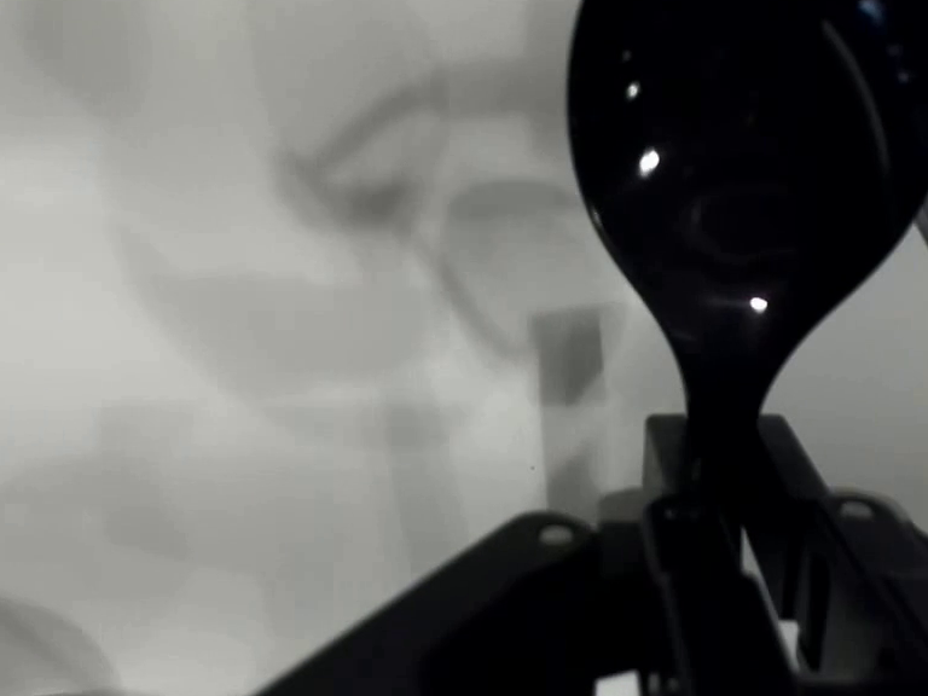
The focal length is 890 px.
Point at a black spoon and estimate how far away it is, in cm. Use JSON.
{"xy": [769, 53], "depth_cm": 12.9}
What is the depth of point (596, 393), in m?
0.28
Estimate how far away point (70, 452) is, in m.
0.27
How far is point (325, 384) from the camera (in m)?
0.27
